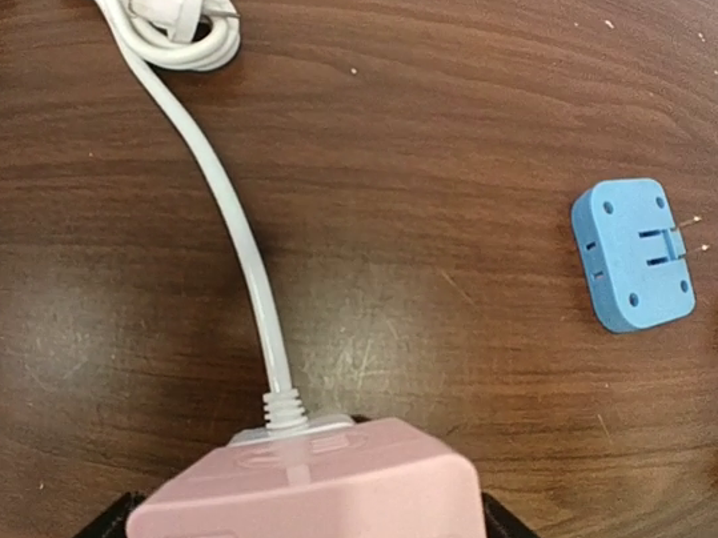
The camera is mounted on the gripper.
Input: Is the blue plug less or more of a hazard to an arm working on the left side of the view than to one on the right?
Output: less
Input: If the frame stays fixed, which way must the picture move to put the blue plug in the centre, left or right?
Output: left
Input: Calling sorted(objects, key=lambda o: o.y) on pixel coordinates with y pointing down, which is first, the pink plug block @ (364, 509) or the blue plug?
Output: the blue plug
